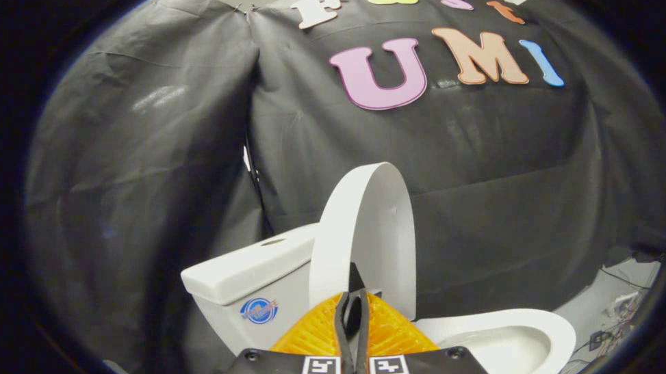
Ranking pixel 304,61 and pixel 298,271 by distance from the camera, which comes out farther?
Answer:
Pixel 304,61.
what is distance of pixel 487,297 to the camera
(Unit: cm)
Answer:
54.6 cm.
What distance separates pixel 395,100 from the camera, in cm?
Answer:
61.8 cm.
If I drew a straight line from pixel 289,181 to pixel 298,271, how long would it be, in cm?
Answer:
42.7 cm.
